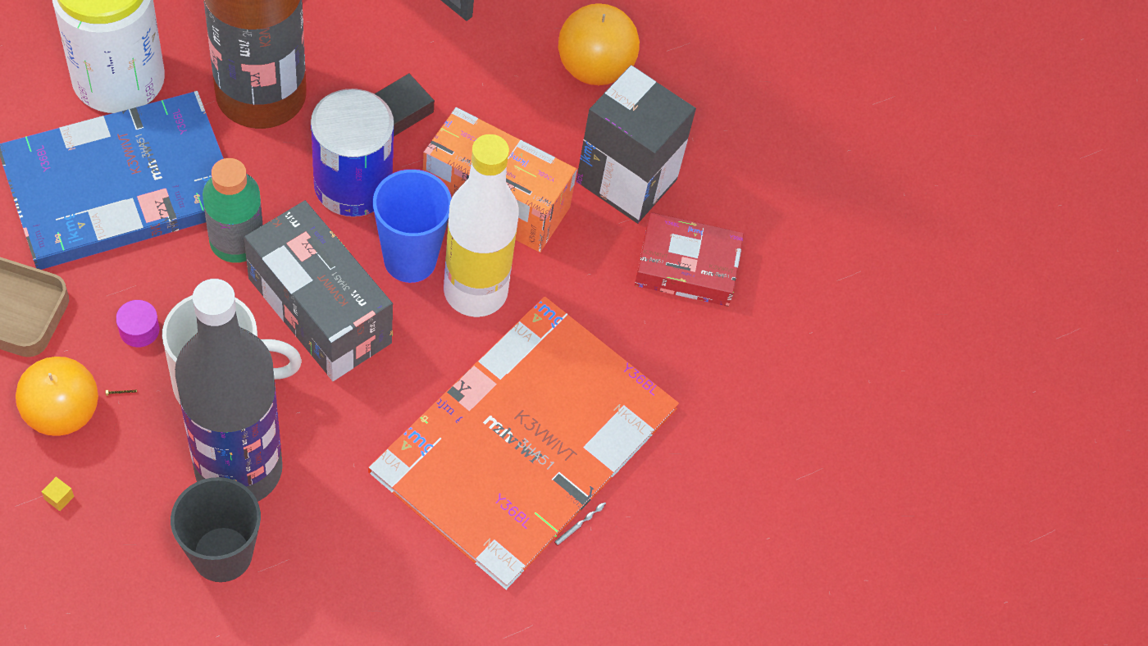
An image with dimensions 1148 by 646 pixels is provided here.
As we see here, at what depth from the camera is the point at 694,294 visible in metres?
1.73

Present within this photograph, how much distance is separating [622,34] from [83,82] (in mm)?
514

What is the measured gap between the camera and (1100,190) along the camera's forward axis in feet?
6.03

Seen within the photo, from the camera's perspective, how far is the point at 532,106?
5.972 feet

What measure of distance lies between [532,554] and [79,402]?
0.41 metres

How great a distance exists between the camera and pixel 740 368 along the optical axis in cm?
170.2

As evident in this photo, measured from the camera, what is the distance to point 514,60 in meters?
1.84

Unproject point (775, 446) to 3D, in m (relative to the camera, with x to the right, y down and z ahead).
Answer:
(0.182, 0.112, 1.667)

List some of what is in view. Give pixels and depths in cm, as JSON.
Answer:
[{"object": "bottle", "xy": [231, 209], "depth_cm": 162.9}]

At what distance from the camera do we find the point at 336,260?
162.6cm

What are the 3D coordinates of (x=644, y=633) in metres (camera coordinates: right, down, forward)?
(0.060, 0.264, 1.569)

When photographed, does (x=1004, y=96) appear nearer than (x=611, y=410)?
No

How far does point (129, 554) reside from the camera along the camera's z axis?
155.8 cm

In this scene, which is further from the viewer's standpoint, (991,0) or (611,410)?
(991,0)

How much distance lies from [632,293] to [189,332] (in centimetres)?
40.9

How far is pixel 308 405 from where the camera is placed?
164.0 centimetres

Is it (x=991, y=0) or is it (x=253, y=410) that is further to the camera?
(x=991, y=0)

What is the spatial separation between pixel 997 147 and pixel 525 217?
501 millimetres
